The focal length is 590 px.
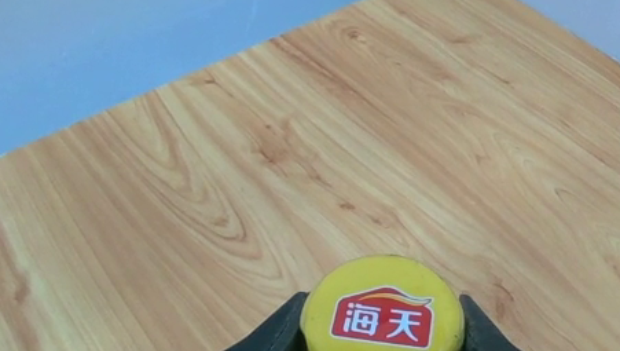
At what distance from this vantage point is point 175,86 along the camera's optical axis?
18.38 inches

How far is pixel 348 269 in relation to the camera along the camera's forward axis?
12.6 centimetres

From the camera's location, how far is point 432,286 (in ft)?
0.390

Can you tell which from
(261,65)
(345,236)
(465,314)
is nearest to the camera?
(465,314)

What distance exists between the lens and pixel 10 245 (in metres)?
0.376

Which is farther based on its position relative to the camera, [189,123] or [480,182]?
[189,123]

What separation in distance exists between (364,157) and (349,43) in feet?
0.419

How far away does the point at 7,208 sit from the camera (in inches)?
15.58

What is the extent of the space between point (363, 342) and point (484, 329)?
24mm

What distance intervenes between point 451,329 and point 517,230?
263 millimetres

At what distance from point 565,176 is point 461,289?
0.119 metres

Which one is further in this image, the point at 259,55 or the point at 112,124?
the point at 259,55

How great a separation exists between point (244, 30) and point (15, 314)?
29.8cm

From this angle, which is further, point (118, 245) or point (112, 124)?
point (112, 124)

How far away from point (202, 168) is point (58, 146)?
0.101m

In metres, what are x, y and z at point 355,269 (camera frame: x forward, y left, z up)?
(0.126, -0.010, -0.020)

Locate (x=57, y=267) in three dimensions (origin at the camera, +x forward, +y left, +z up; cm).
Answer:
(36.2, 14.3, -5.4)

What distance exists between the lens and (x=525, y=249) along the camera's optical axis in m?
0.345

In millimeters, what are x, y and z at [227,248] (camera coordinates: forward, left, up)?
(363, 48, -44)

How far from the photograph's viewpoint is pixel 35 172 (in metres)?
0.415

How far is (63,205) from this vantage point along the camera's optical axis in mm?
395

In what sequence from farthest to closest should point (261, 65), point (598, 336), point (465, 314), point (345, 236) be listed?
1. point (261, 65)
2. point (345, 236)
3. point (598, 336)
4. point (465, 314)

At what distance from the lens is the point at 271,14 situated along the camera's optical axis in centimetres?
54.6
